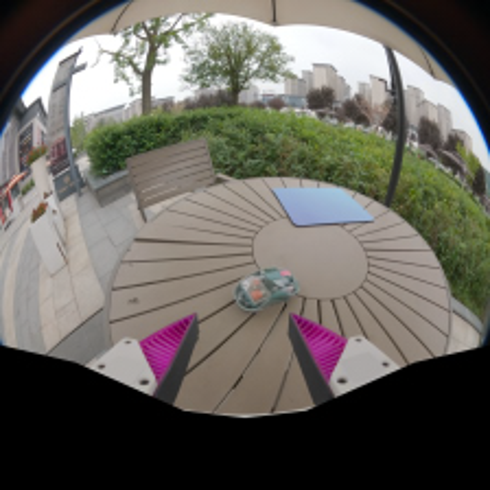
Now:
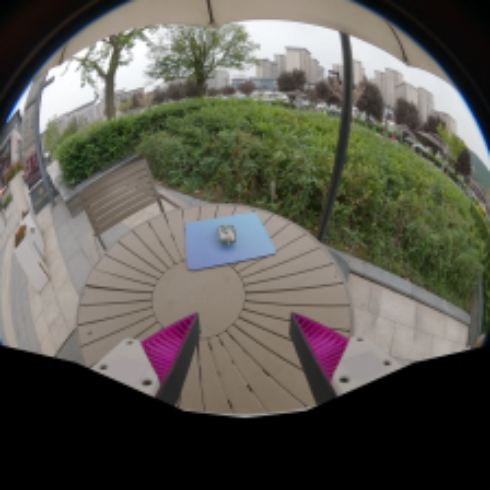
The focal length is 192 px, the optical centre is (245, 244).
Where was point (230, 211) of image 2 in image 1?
[315, 184]
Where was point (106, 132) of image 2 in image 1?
[143, 126]
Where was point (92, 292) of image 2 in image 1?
[147, 246]
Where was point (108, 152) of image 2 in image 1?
[144, 146]
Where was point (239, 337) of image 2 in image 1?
[376, 292]
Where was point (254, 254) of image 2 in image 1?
[357, 219]
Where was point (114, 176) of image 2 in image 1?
[169, 149]
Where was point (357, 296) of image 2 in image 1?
hidden
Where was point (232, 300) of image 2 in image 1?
[356, 256]
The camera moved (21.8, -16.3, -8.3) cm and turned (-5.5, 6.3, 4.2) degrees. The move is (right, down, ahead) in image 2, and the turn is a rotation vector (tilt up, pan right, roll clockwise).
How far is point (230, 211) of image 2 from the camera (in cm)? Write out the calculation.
In image 1: (315, 184)
Lens distortion: too large to triangulate
Depth ≈ 71.8 cm
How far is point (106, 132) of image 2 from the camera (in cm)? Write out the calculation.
In image 1: (143, 126)
Lens distortion: too large to triangulate
Depth ≈ 210.9 cm
